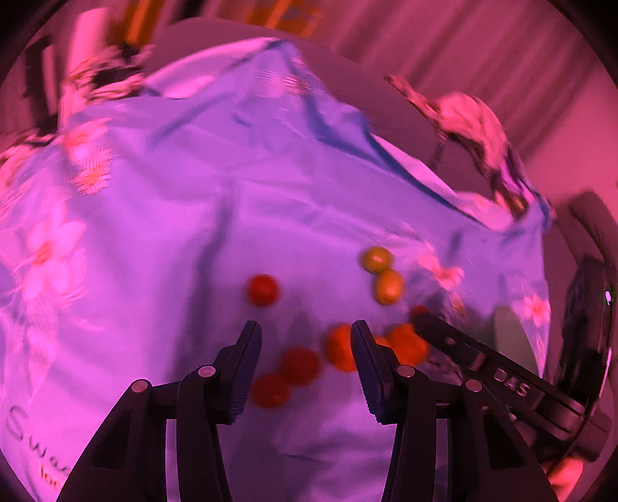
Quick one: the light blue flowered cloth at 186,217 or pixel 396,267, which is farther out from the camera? Pixel 396,267.
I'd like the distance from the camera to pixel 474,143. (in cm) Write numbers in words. Forty-eight centimetres.
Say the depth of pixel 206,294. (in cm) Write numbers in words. Eighteen centimetres.
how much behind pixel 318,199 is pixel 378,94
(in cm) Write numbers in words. Sixteen centimetres.
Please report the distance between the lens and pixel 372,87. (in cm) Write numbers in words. Forty-two centimetres.
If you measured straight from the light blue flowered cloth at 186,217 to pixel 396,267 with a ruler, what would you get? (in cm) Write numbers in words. Twenty-six centimetres.
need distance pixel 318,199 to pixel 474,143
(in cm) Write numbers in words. Fifty-seven centimetres.
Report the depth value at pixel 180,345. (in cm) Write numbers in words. Thirteen centimetres.
